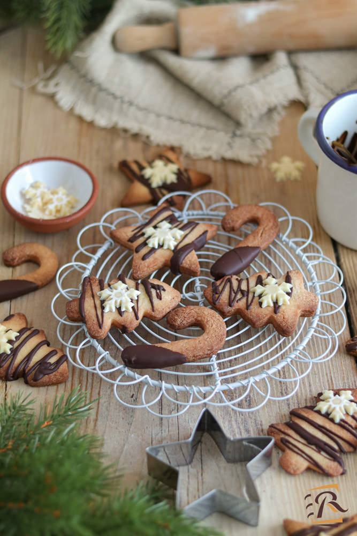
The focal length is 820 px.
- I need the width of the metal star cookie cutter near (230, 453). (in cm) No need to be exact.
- About 7 centimetres
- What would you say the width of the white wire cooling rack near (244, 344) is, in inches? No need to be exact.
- About 8 inches
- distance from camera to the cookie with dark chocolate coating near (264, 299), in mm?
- About 587 millimetres
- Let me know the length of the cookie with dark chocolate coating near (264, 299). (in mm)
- About 82 millimetres
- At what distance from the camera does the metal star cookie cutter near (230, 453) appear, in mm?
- About 547 millimetres
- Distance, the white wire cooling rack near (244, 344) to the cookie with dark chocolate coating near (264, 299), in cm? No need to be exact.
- About 4 centimetres
